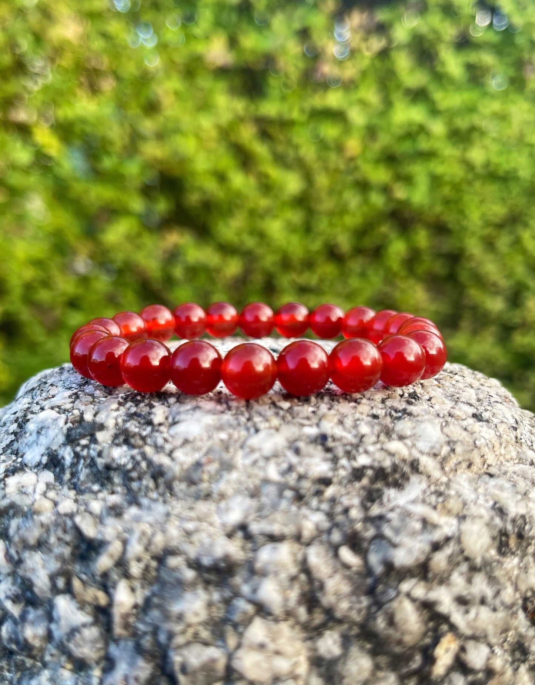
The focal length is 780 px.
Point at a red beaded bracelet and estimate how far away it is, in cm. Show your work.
Pixel: (254, 362)
Edges: (70, 349), (445, 349)
Apparent size = 445 − 70 = 375 px
Real size ≈ 6.3 cm
Depth = focal length × real size ÷ apparent size = 780 × 6.3 ÷ 375 = 13.1 cm
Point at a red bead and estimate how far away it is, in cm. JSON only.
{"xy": [196, 367], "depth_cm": 12.5}
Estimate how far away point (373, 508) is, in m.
0.11
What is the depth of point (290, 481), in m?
0.12
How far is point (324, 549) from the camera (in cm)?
11.1
